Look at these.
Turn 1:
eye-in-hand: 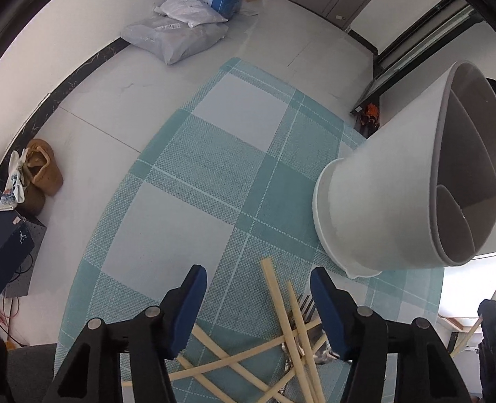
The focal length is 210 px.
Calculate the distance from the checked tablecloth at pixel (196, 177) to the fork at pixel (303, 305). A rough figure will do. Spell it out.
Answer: Thirteen centimetres
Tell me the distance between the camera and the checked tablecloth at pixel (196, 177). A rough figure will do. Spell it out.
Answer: Fifteen centimetres
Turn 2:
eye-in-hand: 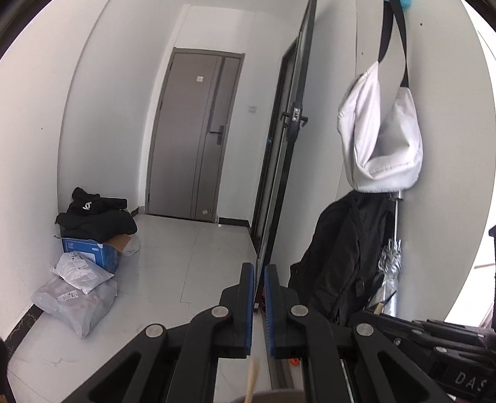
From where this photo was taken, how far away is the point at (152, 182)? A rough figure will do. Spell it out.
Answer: Two hundred twenty-two centimetres
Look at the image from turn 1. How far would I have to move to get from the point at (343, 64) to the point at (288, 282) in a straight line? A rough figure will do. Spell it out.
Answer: One hundred fifty-three centimetres
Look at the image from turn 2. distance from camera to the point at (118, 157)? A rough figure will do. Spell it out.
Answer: One hundred fifty-three centimetres
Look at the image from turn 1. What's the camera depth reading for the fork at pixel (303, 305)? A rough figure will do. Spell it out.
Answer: Fifteen centimetres
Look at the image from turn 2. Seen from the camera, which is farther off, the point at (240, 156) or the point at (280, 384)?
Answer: The point at (240, 156)
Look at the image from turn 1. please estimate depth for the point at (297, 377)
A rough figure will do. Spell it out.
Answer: Twelve centimetres
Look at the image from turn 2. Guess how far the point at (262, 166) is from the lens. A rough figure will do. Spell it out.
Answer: Two hundred twelve centimetres
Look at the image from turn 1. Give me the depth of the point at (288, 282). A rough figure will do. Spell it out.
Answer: Fifteen centimetres
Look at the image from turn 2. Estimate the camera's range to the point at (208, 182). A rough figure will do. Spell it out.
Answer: Two hundred thirty-one centimetres
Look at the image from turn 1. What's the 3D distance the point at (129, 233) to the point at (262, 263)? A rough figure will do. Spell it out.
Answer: Nine centimetres
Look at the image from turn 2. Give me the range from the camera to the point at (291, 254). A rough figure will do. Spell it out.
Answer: One hundred one centimetres
